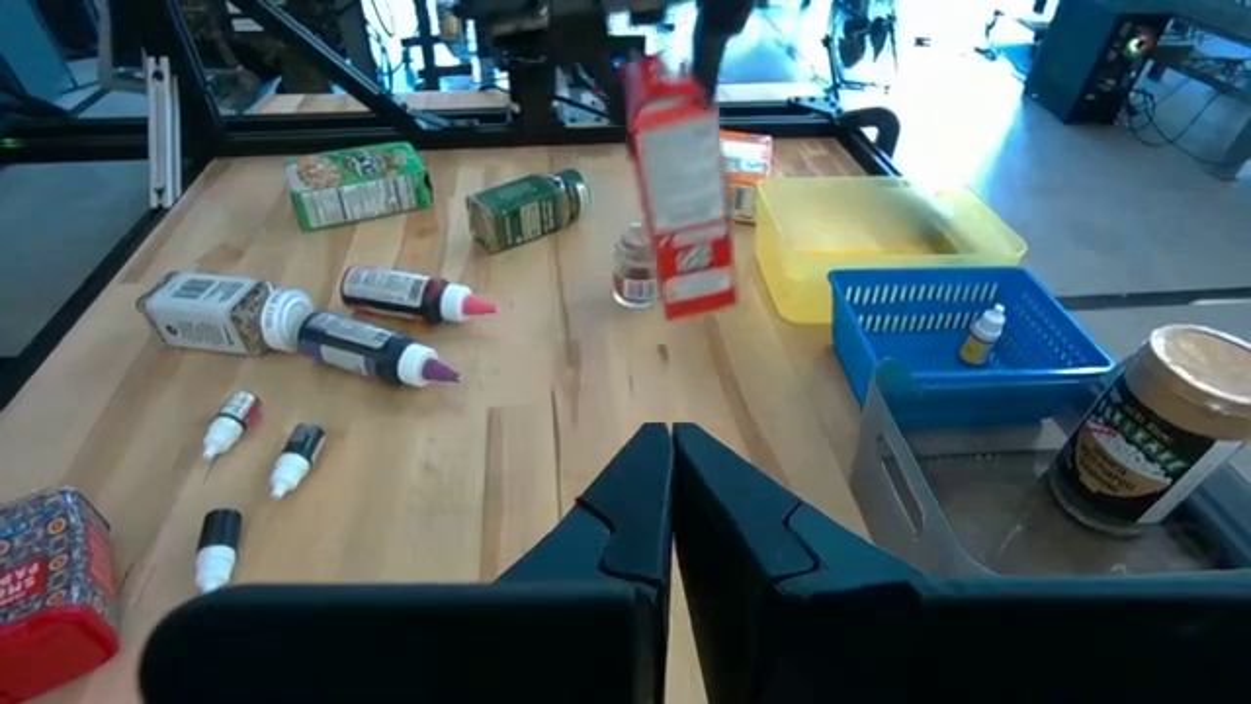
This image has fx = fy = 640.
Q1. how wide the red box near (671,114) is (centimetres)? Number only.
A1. 4.1

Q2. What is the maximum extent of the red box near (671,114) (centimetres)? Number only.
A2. 12.5

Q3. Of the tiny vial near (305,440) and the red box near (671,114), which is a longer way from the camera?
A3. tiny vial

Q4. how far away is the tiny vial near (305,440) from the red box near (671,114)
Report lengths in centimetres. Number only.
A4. 28.3

